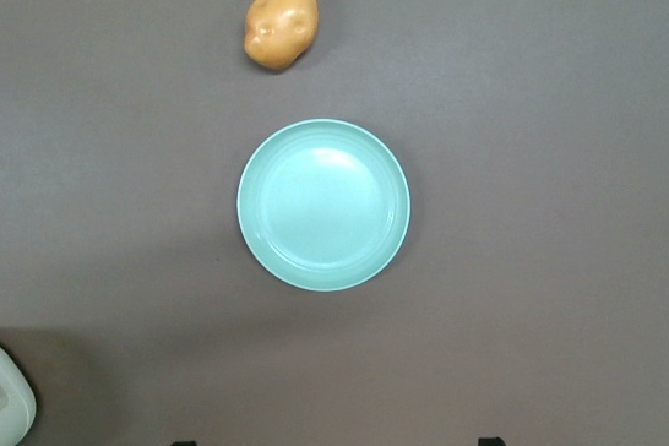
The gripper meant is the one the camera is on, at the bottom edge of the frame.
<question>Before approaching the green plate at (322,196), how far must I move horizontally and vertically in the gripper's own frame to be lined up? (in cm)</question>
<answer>5.1 centimeters left, then 8.9 centimeters up</answer>
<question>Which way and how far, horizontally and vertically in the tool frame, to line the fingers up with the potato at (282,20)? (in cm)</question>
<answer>8.3 centimeters left, then 26.3 centimeters up</answer>
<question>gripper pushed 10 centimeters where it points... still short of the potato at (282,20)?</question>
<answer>Yes</answer>
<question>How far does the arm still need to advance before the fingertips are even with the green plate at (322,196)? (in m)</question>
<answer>0.415 meters</answer>
